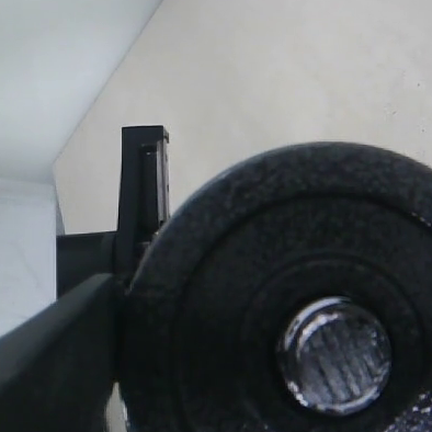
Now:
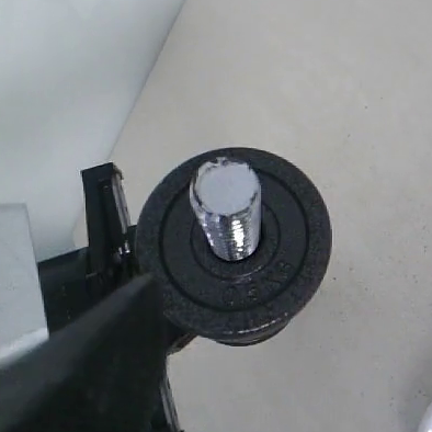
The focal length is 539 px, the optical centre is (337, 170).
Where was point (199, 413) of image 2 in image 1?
hidden
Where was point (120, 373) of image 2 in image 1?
on the gripper
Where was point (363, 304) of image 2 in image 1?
hidden
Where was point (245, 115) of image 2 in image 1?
[269, 71]
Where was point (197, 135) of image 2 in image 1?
[210, 83]
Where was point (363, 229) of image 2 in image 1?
hidden
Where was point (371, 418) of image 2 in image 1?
hidden
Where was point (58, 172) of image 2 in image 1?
[45, 99]
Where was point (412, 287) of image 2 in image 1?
out of view
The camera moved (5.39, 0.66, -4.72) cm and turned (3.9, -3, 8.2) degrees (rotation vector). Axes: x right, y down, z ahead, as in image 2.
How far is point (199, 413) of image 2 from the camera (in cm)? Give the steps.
In image 1: hidden, so can't triangulate
Depth by eye ≈ 52.6 cm
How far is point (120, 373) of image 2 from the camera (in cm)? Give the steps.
In image 1: it moves with the camera, so can't triangulate
Depth by eye ≈ 9.7 cm
